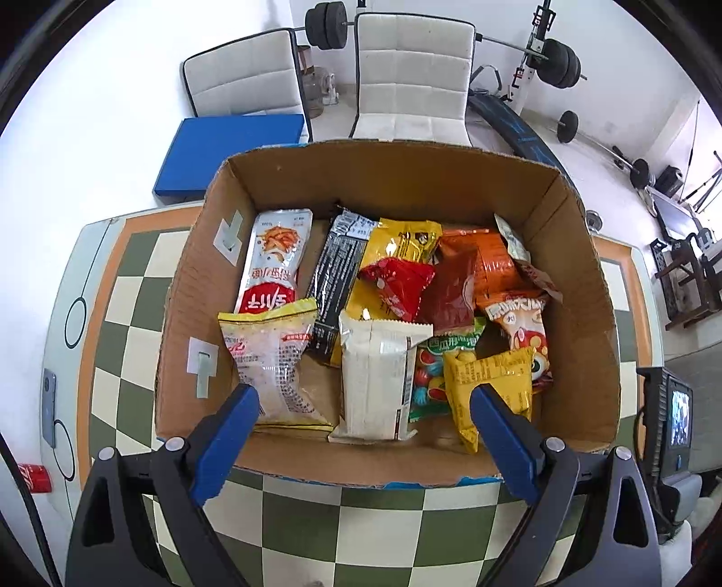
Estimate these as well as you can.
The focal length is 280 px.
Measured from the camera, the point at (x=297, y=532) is 194 mm away.
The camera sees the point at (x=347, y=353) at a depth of 194 mm.
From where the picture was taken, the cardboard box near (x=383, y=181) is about 234 mm away.
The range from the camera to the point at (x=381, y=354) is 189 mm.
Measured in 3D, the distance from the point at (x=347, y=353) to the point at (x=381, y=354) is 24 mm.
